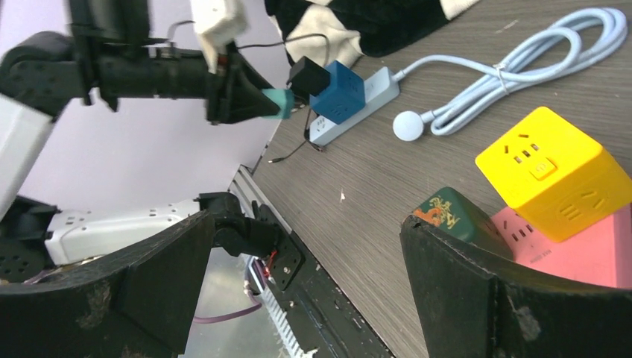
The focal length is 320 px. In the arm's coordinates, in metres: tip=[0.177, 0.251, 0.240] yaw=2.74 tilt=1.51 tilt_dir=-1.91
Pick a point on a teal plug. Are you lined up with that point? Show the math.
Teal plug: pixel (282, 96)
Spot straight below the gripper: (511, 302)
Error right in the image ≈ -0.150 m
Error up in the image ≈ 0.285 m
Image right, in the arm's axes = (cos(yaw), sin(yaw)) = (cos(2.74), sin(2.74)) = (-0.920, 0.391)
Image up, in the arm's axes = (-sin(yaw), cos(yaw)) = (-0.391, -0.920)
Move = error right × image right + error up × image up = -0.150 × (-0.920, 0.391) + 0.285 × (-0.391, -0.920) = (0.027, -0.321) m
New position = tip + move = (0.177, 0.251) + (0.027, -0.321) = (0.204, -0.070) m
Distance to move = √(0.027² + (-0.321)²) = 0.322 m
Lined up (within 0.02 m)? 0.322 ≥ 0.02, so no
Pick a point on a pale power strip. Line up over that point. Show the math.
Pale power strip: pixel (380, 85)
Spot straight below the gripper: (511, 302)
Error right in the image ≈ -0.058 m
Error up in the image ≈ 0.307 m
Image right, in the arm's axes = (cos(yaw), sin(yaw)) = (cos(2.74), sin(2.74)) = (-0.920, 0.391)
Image up, in the arm's axes = (-sin(yaw), cos(yaw)) = (-0.391, -0.920)
Move = error right × image right + error up × image up = -0.058 × (-0.920, 0.391) + 0.307 × (-0.391, -0.920) = (-0.067, -0.305) m
New position = tip + move = (0.177, 0.251) + (-0.067, -0.305) = (0.110, -0.054) m
Distance to move = √((-0.067)² + (-0.305)²) = 0.312 m
Lined up already (within 0.02 m)? 0.312 ≥ 0.02, so no
